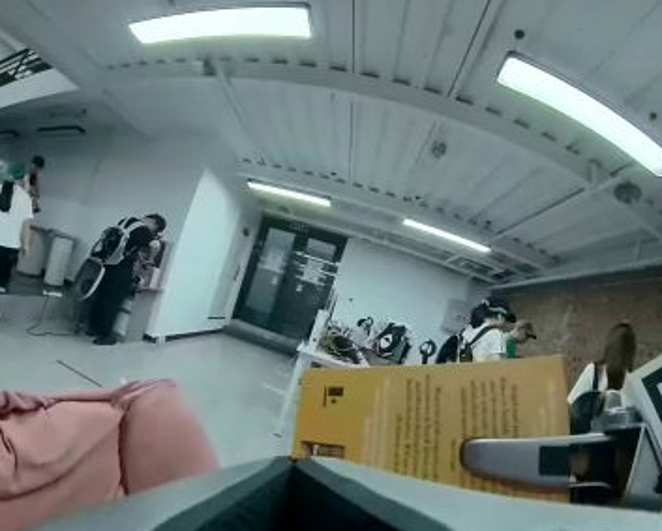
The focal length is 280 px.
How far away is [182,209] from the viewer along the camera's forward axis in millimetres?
3215

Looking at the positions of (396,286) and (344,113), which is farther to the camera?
(396,286)

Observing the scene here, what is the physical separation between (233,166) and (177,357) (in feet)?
9.142

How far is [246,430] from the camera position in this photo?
6.210 ft

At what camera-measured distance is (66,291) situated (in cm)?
265.8

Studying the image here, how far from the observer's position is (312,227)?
4958 mm

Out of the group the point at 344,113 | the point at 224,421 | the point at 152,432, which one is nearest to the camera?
the point at 152,432

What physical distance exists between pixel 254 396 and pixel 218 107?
3.131 meters

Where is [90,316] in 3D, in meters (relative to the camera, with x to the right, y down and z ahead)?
(-2.590, 0.448, 2.398)

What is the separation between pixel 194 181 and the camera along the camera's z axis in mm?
3272

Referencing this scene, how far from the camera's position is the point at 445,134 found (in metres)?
2.454

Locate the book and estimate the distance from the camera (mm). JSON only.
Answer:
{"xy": [437, 413], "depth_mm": 203}

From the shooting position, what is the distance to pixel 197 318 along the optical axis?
4.013 metres

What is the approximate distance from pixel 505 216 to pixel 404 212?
1307 mm

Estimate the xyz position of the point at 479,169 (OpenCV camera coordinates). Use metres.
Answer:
(1.483, -0.990, 2.758)

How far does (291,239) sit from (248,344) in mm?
2022

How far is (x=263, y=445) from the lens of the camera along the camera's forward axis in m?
1.756

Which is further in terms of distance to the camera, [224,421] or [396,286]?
[396,286]
